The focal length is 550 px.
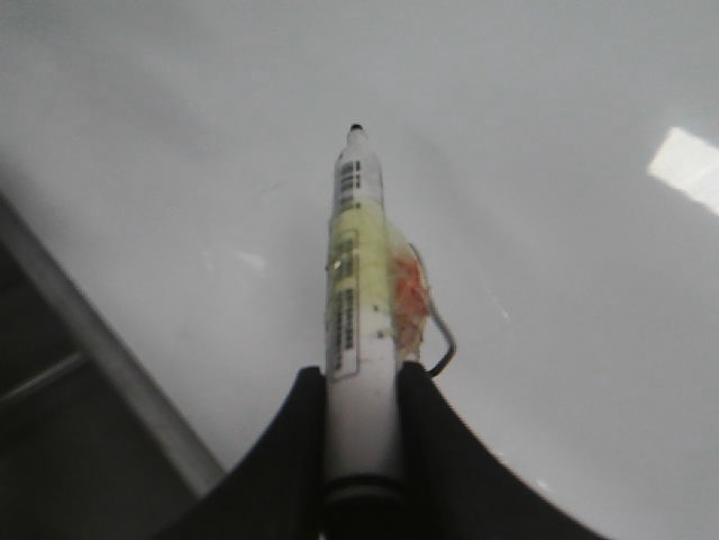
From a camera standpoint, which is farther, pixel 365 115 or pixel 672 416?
pixel 365 115

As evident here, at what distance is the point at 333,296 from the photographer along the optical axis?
12.0 cm

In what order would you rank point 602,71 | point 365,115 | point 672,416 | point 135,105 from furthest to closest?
point 135,105 → point 365,115 → point 602,71 → point 672,416

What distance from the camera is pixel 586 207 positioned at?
0.245 meters

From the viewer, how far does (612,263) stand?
238mm

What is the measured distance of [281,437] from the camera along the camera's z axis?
85 mm

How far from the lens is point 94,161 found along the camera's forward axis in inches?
13.27

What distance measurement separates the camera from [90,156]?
339 mm

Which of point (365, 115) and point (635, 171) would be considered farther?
point (365, 115)

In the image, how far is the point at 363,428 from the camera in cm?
9.2

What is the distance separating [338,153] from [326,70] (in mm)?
48

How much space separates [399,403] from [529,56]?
8.51 inches

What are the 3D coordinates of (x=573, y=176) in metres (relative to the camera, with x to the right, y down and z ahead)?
(0.094, -0.037, 0.248)

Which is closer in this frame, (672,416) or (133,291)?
(672,416)

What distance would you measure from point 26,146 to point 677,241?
0.378 meters

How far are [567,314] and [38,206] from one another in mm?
313

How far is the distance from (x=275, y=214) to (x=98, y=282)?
11.6 cm

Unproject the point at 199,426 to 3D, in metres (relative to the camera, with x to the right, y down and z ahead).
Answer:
(-0.084, 0.086, 0.284)

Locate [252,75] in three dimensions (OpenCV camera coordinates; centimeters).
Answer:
(-6.3, -10.2, 31.0)

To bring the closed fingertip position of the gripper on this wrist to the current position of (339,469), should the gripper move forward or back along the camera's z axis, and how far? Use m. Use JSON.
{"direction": "back", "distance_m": 0.031}

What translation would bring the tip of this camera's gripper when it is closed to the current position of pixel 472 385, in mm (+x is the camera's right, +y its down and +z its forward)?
(48, 25, 131)

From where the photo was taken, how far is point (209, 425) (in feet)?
0.927

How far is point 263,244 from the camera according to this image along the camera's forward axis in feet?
0.952

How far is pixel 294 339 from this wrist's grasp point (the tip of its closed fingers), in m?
0.164

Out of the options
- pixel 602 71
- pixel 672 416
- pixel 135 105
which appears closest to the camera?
pixel 672 416

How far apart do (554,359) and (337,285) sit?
5.99 inches

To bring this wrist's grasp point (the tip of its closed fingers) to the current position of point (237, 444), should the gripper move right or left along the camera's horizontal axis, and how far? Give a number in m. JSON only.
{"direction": "left", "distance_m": 0.064}
